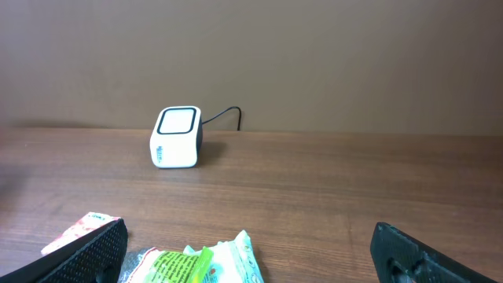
Q: How far ahead of your fingertips is the white-teal pack at [234, 266], counting only the way the gripper faces (cm)? No need to be exact.
A: 11 cm
Q: Gripper frame: the white-teal pack at [234, 266]'s up/down offset from the tool axis (cm)? No need to be exact.
A: down by 15 cm
